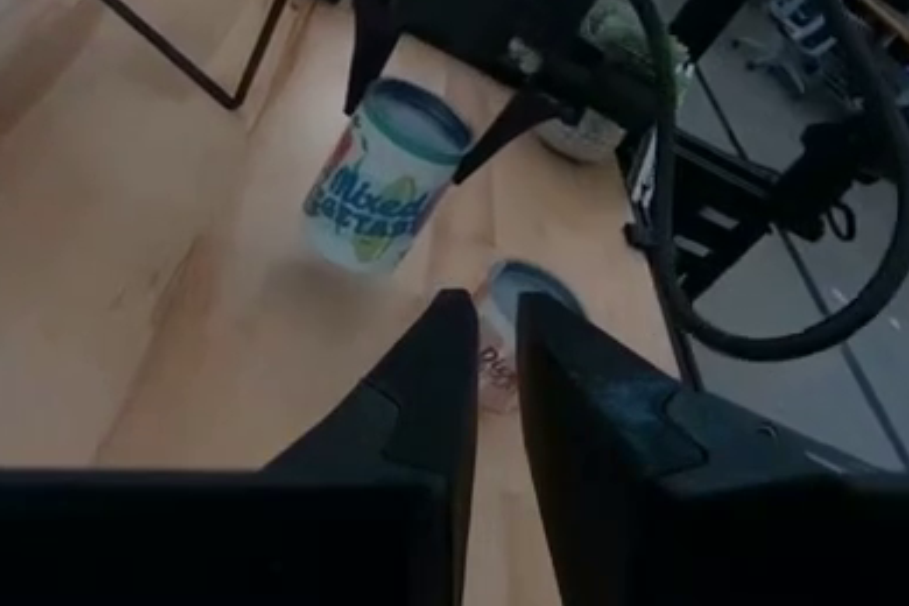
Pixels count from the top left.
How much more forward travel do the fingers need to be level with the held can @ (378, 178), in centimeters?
25.1 cm
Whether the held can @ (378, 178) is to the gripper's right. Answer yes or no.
no
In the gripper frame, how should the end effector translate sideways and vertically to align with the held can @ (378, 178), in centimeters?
3.9 cm to the left / 6.0 cm down
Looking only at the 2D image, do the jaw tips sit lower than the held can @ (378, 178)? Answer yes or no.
yes
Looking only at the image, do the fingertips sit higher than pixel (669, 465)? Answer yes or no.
yes
